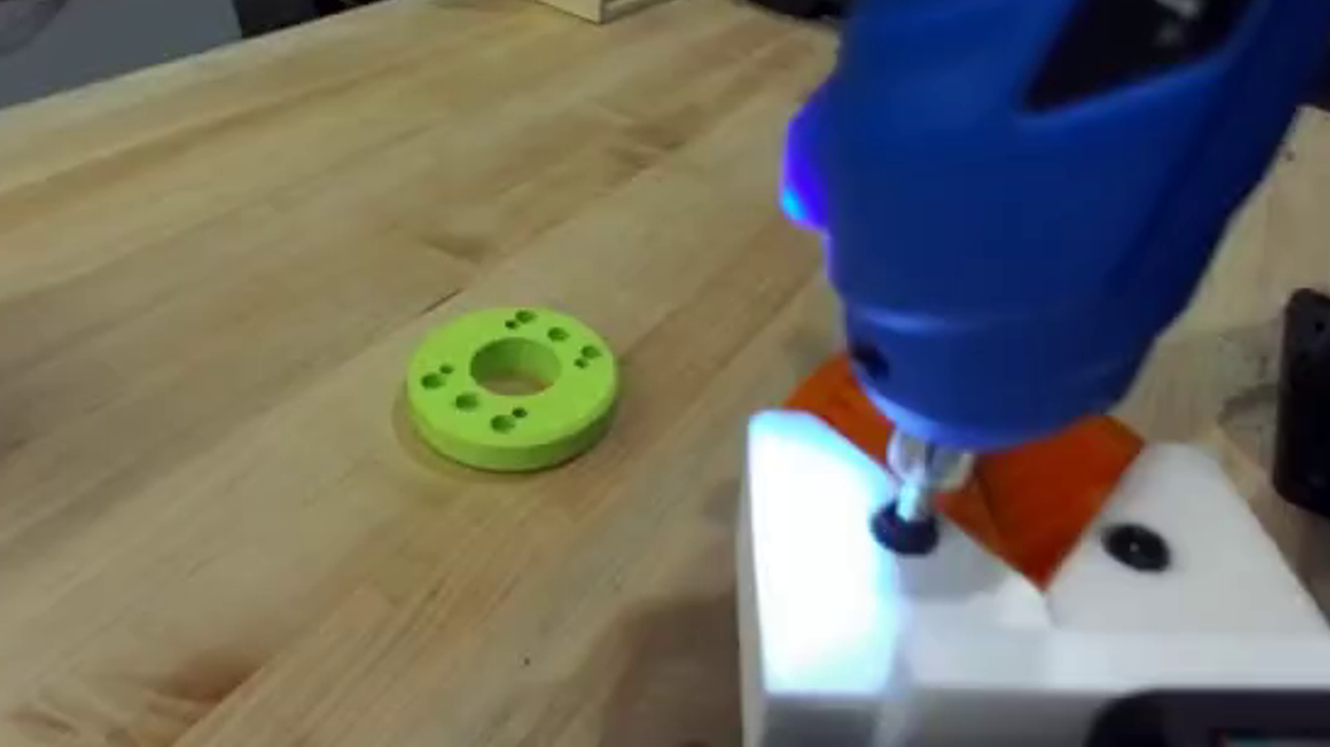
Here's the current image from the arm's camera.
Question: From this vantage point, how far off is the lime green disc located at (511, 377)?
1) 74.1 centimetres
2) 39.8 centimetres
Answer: 2) 39.8 centimetres

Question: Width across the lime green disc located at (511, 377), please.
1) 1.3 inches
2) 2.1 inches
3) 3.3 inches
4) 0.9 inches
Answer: 3) 3.3 inches

